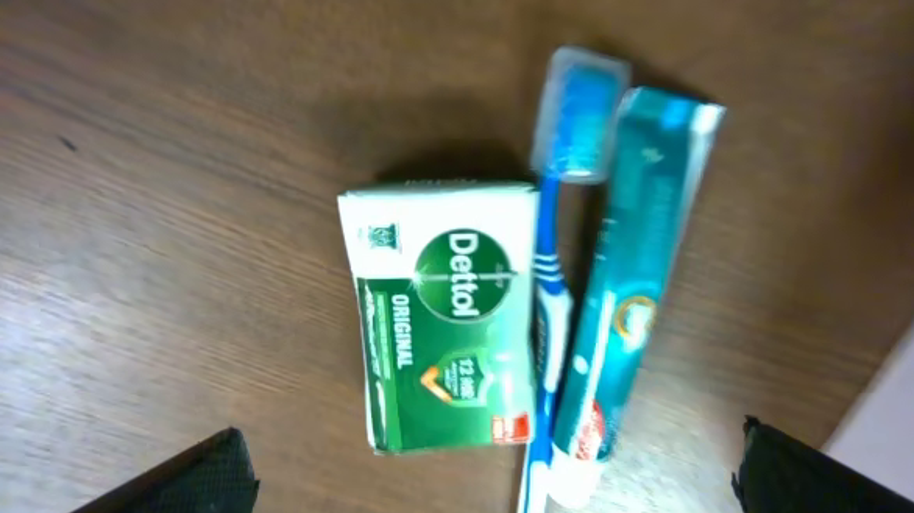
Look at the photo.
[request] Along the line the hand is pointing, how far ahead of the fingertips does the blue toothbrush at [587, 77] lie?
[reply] The blue toothbrush at [587, 77]: 8 cm.
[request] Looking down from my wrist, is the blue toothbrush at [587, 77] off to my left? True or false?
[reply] False.
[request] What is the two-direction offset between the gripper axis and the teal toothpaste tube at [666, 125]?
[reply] It's 5 cm to the right and 5 cm up in the gripper's frame.
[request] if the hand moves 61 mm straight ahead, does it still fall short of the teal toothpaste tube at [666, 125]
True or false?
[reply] True.
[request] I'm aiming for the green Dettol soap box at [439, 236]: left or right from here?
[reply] I'd say left.
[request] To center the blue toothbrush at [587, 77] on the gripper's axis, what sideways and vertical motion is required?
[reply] The alignment correction needed for the blue toothbrush at [587, 77] in the gripper's frame is 3 cm to the right and 6 cm up.
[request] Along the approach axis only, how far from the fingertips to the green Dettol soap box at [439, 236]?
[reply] Roughly 7 cm.
